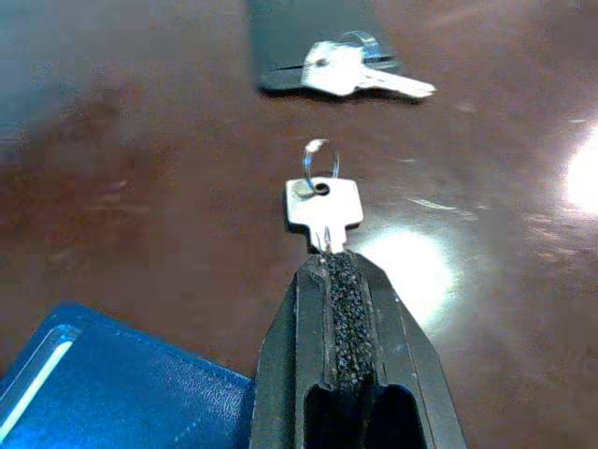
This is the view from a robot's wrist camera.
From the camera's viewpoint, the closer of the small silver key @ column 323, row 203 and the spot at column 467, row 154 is the small silver key @ column 323, row 203.
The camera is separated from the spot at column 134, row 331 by 11 cm.
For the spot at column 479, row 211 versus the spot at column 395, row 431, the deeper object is the spot at column 479, row 211.
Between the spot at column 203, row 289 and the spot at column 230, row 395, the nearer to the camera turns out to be the spot at column 230, row 395.
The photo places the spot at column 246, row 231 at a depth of 13 cm.
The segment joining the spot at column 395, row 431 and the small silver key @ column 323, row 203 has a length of 7 cm.
